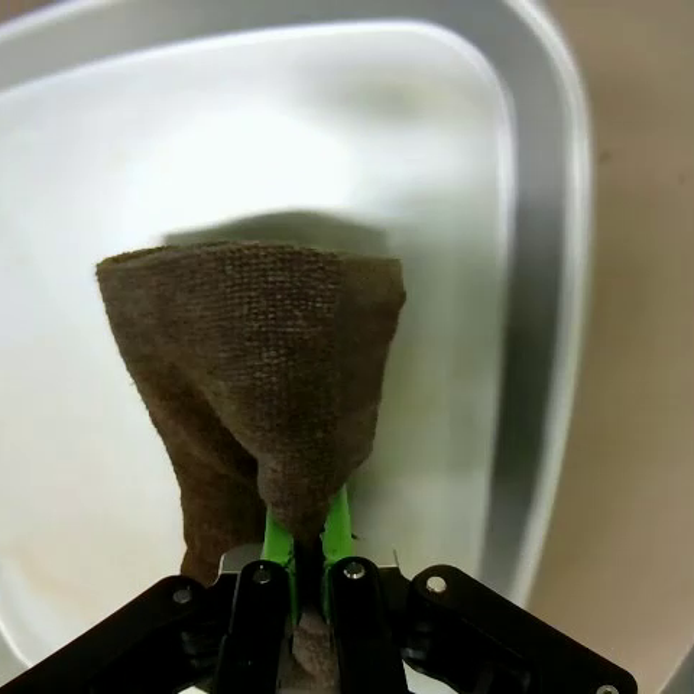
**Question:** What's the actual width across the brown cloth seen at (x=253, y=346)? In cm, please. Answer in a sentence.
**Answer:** The brown cloth seen at (x=253, y=346) measures 6.5 centimeters across.

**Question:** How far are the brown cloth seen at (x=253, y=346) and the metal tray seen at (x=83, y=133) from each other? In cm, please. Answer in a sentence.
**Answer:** From the brown cloth seen at (x=253, y=346) to the metal tray seen at (x=83, y=133) it is 10.2 centimeters.

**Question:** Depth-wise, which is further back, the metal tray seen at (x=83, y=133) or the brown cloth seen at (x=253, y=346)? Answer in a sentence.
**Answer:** Looking at the metal tray seen at (x=83, y=133) and the brown cloth seen at (x=253, y=346), the one further back is the metal tray.

